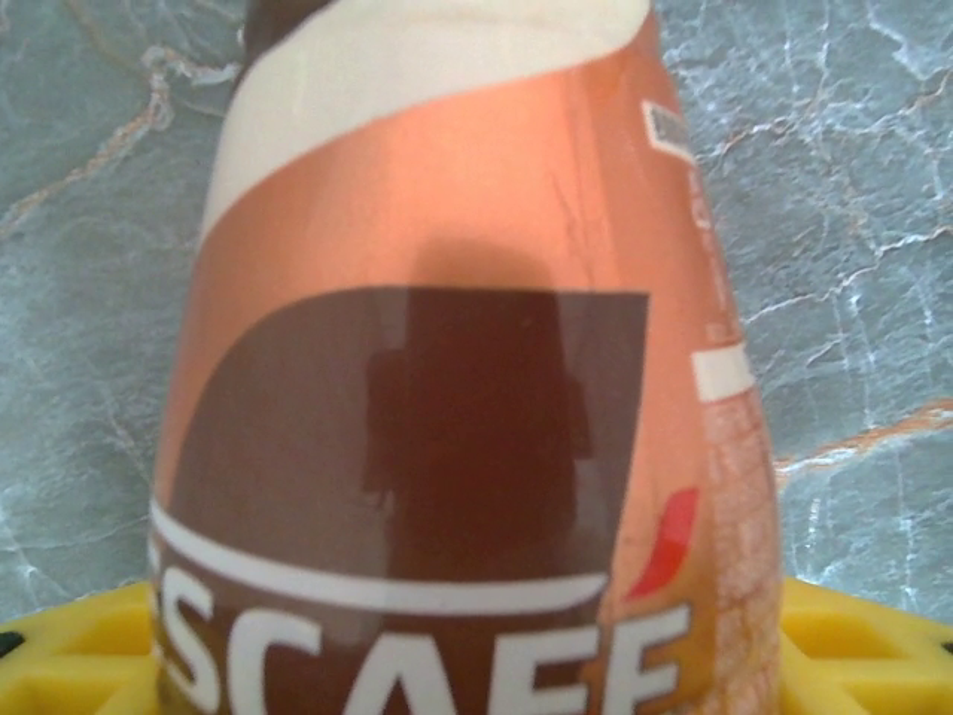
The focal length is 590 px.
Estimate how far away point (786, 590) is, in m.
0.074
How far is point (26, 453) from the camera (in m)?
0.083
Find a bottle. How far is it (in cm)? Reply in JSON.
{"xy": [465, 477], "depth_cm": 4.7}
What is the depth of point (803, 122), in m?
0.084
